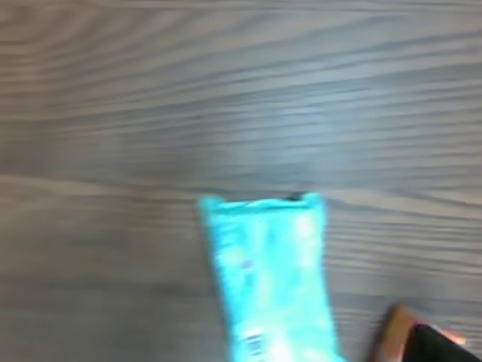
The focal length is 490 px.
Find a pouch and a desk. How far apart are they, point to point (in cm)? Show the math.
Pouch: at (274, 287), depth ≈ 31.5 cm
Desk: at (146, 61), depth ≈ 34.9 cm
Gap in the image plane ≈ 17.5 cm
Depth gap = 34.9 − 31.5 = 3.4 cm
Straight-line distance = √(gap in the image plane² + depth gap²) = √(17.5² + 3.4²) = 17.8 cm
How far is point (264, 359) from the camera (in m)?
0.320
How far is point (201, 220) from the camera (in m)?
0.345
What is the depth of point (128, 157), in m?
0.349
